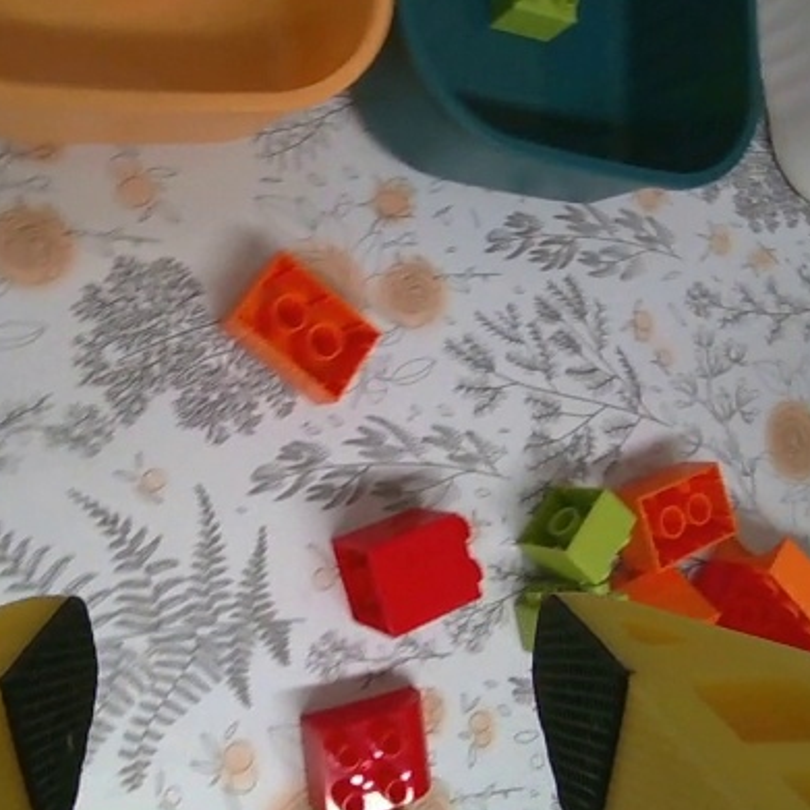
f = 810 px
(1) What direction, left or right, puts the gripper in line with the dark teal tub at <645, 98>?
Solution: right
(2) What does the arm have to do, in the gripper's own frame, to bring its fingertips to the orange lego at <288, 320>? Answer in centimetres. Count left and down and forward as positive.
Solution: 0.6, 4.7, 19.0
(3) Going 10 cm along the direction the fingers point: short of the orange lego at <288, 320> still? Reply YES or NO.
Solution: YES.
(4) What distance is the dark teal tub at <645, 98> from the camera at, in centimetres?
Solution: 36.3
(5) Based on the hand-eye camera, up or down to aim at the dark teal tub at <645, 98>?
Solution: up
